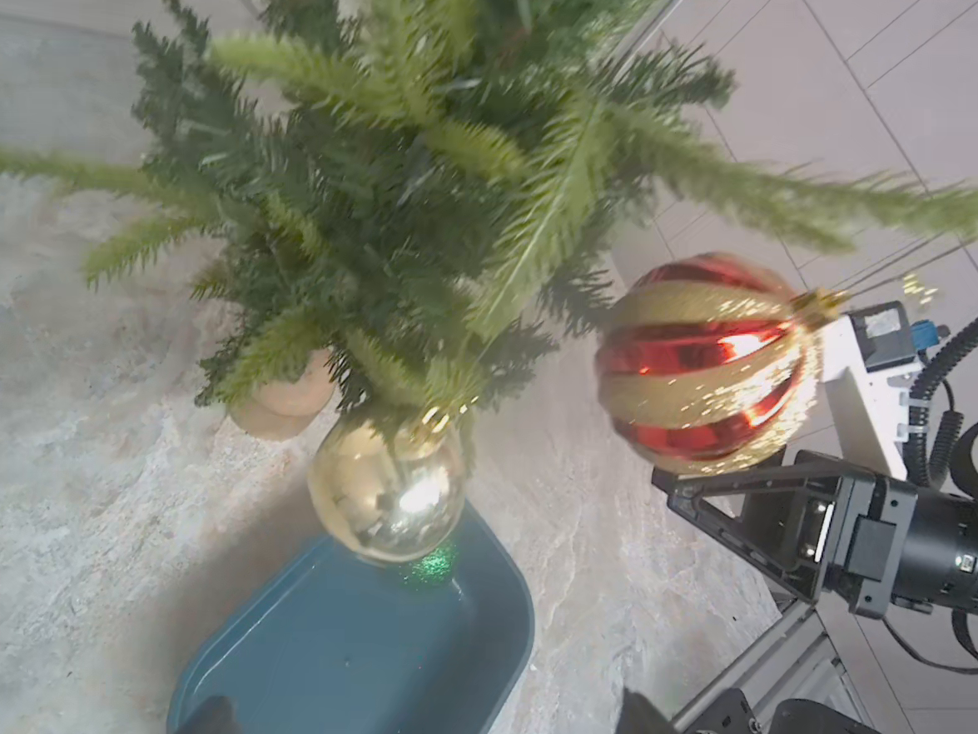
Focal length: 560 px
(1) Estimate the gold ball located at column 382, row 485's real width, not how big it looks in the image.
Solution: 5.5 centimeters
(2) distance the gold ball located at column 382, row 485 and the dark teal tray located at column 365, row 672
Solution: 26.8 centimeters
